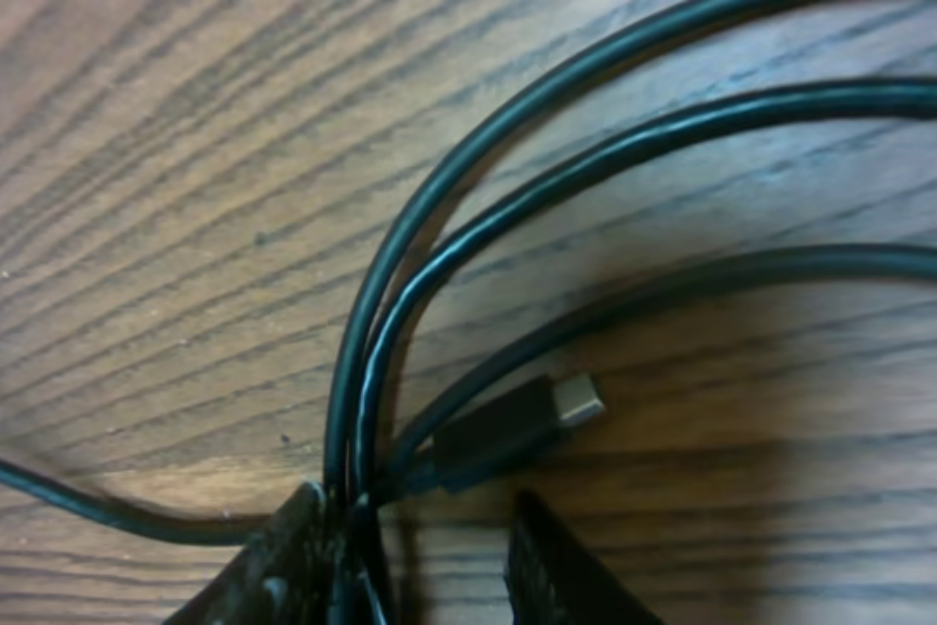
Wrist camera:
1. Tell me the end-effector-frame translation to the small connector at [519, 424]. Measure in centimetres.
1.4 centimeters to the right, 1.6 centimeters up, 0.4 centimeters forward.
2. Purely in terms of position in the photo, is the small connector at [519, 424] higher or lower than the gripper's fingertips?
Higher.
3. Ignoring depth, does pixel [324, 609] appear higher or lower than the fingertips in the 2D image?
Lower.
